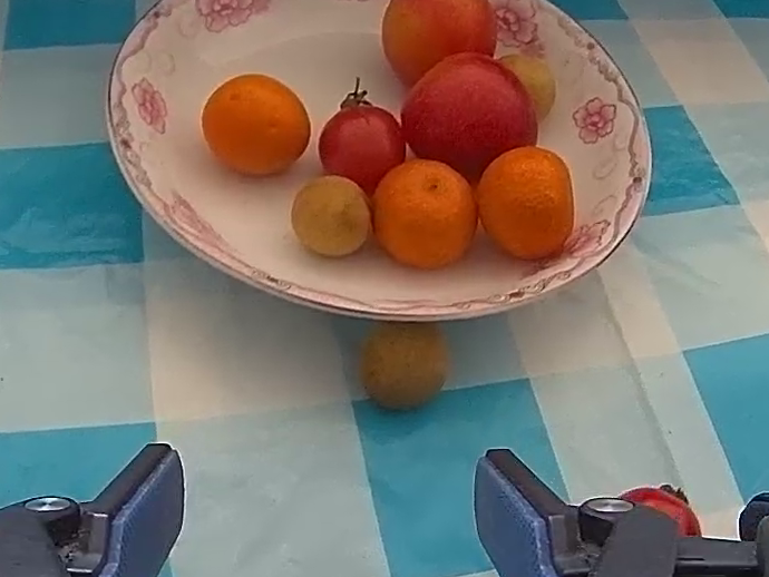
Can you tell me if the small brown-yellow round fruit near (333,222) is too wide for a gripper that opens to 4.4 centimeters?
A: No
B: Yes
A
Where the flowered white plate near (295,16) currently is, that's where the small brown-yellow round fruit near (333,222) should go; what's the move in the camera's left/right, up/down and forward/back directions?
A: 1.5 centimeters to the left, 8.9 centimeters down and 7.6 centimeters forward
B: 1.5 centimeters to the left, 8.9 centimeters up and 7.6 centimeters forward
B
